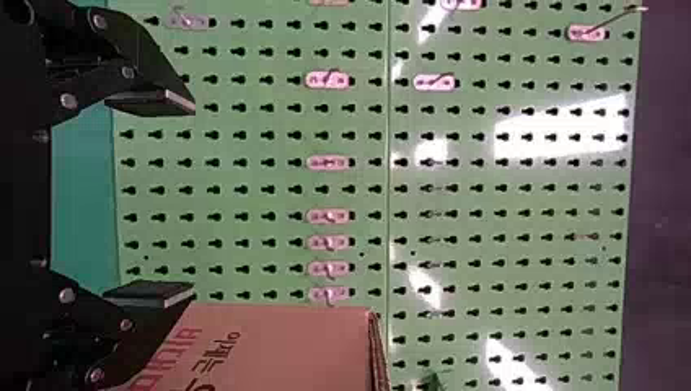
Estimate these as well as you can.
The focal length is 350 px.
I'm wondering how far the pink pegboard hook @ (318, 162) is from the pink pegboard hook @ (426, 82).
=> Around 24.1cm, point to point.
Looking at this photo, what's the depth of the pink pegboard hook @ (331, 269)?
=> Depth: 64.7cm.
